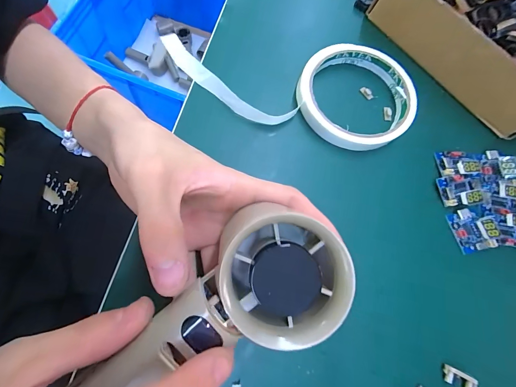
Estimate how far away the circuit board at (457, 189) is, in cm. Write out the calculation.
Opposite edges: (436, 186), (484, 187)
True size: about 3.6 cm
Size in the image = sqrt((484 - 436)^2 + (187 - 186)^2) = 48 px
Focal length: about 290 px
Distance from the camera = focal length * true size / size in the image = 290 * 3.6 / 48 = 21.8 cm
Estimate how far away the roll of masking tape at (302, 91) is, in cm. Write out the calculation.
Opposite edges: (175, 65), (412, 80)
True size: about 20.0 cm
Size in the image = sqrt((412 - 175)^2 + (80 - 65)^2) = 237 px
Distance from the camera = focal length * true size / size in the image = 290 * 20.0 / 237 = 24.5 cm
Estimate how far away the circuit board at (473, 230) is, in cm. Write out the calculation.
Opposite edges: (449, 227), (499, 227)
True size: about 3.6 cm
Size in the image = 499 - 449 = 50 px
Distance from the camera = focal length * true size / size in the image = 290 * 3.6 / 50 = 20.9 cm
